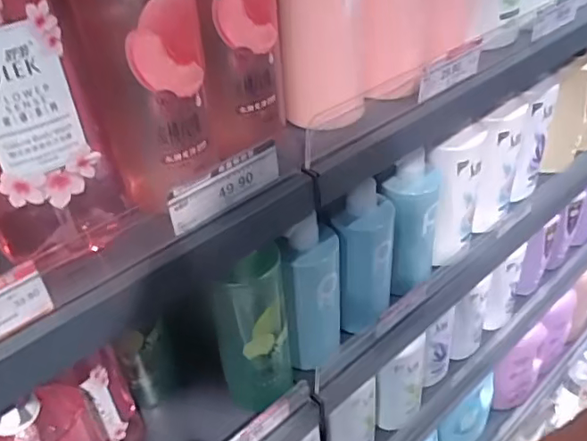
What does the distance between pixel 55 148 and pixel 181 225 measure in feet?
0.337

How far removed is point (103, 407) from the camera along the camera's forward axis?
54.2 cm

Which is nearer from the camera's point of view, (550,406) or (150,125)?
(150,125)

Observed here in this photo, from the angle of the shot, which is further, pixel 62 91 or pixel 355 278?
pixel 355 278

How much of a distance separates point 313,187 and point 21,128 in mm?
228

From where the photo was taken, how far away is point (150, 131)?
39.3 centimetres

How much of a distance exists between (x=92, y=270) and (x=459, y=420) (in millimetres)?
1042

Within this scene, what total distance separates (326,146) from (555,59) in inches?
15.26

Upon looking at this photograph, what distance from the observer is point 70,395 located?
46.7 cm

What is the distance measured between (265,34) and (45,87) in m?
0.178

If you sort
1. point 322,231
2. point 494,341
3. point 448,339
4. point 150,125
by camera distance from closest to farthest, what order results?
1. point 150,125
2. point 322,231
3. point 448,339
4. point 494,341

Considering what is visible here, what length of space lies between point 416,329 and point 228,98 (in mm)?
490

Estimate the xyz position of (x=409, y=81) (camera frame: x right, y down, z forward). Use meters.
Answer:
(0.115, -0.137, 0.564)

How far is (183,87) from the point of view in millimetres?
384

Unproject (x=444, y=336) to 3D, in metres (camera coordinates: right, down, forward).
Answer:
(0.267, 0.204, 1.007)

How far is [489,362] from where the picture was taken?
117.4 cm

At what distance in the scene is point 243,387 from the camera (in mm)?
647

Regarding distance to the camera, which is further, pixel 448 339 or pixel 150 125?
pixel 448 339

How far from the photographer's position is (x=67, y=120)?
0.344 m

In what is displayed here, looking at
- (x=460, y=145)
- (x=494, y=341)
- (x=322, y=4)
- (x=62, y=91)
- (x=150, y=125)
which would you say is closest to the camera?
(x=62, y=91)

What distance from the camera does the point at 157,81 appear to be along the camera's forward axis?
372mm

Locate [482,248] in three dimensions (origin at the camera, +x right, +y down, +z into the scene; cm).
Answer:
(28.4, 4.2, 85.7)

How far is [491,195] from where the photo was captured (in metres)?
0.849
